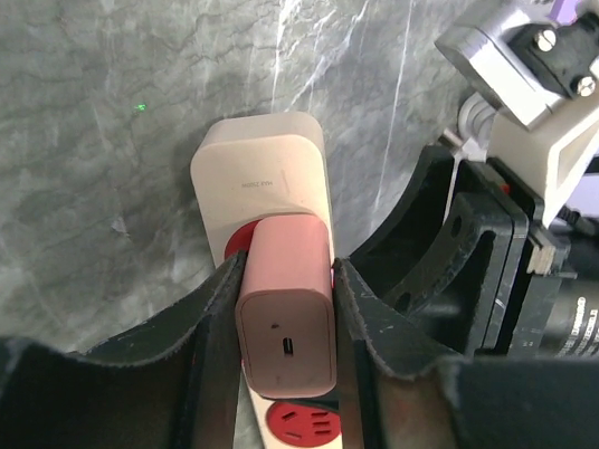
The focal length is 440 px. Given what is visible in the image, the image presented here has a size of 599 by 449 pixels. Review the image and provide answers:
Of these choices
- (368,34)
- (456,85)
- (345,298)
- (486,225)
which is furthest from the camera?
(456,85)

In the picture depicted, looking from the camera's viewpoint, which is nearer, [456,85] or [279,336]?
[279,336]

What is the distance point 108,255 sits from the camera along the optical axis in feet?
0.513

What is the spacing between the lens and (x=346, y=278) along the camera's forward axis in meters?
0.121

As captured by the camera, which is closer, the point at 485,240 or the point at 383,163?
the point at 485,240

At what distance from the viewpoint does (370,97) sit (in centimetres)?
25.1

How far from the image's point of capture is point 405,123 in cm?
28.7

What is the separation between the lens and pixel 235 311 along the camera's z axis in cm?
11.9

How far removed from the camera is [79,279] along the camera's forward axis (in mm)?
151

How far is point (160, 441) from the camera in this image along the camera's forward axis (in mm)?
66

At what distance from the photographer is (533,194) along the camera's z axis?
144 millimetres

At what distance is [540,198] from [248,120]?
0.104m

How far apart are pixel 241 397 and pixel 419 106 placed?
0.703ft

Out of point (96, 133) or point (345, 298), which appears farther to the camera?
point (96, 133)

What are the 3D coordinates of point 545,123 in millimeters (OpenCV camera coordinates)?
(81, -33, 140)

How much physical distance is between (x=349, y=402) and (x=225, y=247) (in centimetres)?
8.6

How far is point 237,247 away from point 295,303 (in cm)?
4.8

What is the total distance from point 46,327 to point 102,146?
63 mm

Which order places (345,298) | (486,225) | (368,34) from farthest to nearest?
(368,34)
(486,225)
(345,298)

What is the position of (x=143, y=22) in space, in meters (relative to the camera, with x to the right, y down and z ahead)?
(-0.052, -0.068, 0.146)

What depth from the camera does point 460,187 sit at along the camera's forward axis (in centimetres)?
17.6

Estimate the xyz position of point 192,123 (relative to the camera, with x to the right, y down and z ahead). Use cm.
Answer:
(-4.1, -3.9, 16.9)

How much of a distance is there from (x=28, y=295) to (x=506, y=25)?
171 millimetres
